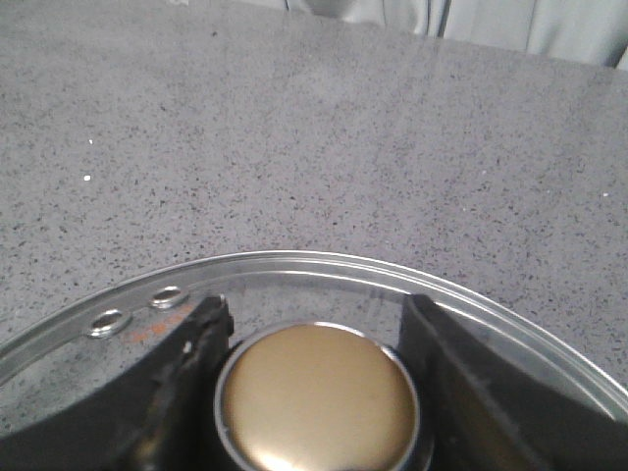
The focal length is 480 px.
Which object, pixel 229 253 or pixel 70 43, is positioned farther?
pixel 70 43

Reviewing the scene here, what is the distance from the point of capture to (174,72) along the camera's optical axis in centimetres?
41.6

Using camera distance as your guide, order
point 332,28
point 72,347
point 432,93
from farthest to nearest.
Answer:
point 332,28
point 432,93
point 72,347

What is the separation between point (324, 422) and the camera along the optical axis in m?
0.083

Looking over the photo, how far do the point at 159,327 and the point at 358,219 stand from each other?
0.126m

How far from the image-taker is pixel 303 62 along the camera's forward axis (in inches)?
17.46

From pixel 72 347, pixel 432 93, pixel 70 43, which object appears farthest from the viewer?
pixel 70 43

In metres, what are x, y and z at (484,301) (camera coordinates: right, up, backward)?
(0.084, -0.043, -0.242)

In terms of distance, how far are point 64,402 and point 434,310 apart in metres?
0.162

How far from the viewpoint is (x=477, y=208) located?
298mm

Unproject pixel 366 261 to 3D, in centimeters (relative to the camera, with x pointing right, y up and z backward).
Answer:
(2.8, -2.5, -26.0)

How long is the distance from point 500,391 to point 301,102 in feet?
1.111

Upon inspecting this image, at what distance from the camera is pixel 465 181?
0.319m

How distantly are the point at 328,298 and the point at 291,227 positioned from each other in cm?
5.5

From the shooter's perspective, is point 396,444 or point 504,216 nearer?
point 396,444

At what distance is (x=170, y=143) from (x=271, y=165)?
0.074m

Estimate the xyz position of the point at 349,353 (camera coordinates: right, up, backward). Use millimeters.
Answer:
(7, -27, -95)

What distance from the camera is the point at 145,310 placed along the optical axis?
227mm

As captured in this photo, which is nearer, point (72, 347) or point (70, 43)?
point (72, 347)

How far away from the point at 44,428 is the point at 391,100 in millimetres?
367

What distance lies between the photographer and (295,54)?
1.493 ft

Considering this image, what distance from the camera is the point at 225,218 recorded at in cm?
28.0

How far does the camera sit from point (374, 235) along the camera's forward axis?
27.5 cm
